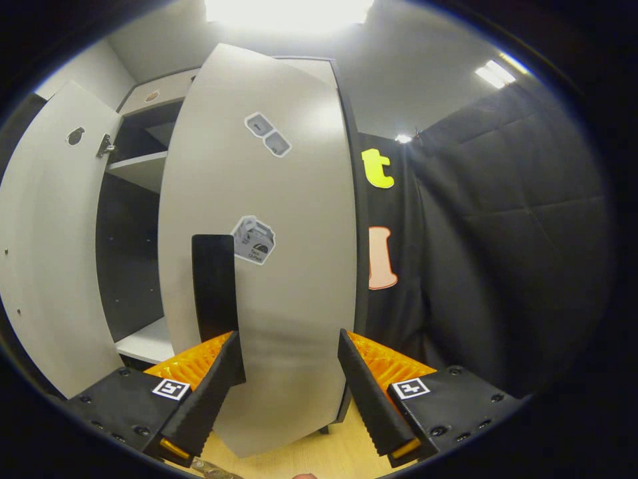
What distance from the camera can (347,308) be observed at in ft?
0.988

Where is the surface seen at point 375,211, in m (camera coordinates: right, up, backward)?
(0.267, 0.150, -0.967)

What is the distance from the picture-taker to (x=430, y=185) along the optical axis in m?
0.971

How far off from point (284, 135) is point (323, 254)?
0.703 ft

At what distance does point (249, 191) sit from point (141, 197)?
0.516 meters

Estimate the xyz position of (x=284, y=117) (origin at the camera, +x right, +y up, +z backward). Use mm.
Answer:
(-48, 228, -293)

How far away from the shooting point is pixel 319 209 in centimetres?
29.8

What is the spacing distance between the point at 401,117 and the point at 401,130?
153 mm

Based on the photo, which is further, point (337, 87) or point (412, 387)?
point (337, 87)

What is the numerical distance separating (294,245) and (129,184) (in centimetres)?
55.5

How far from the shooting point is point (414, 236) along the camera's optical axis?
1016 millimetres

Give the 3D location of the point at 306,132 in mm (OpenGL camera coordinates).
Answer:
(-14, 196, -301)

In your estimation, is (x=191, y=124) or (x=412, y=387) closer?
(x=412, y=387)

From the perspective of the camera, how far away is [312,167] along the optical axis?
29.9 cm

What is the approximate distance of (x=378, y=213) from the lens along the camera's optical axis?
3.190 feet

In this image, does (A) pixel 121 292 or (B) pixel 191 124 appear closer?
(B) pixel 191 124

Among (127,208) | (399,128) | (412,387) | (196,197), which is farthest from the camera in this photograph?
(399,128)

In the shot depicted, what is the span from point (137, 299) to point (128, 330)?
4.66 inches

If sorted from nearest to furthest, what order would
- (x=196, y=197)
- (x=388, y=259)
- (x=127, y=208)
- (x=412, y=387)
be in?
1. (x=412, y=387)
2. (x=196, y=197)
3. (x=127, y=208)
4. (x=388, y=259)

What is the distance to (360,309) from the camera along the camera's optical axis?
30.8cm

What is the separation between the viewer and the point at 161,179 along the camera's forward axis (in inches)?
17.94

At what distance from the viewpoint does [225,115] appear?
0.868ft

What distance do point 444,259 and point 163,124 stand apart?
123.2cm
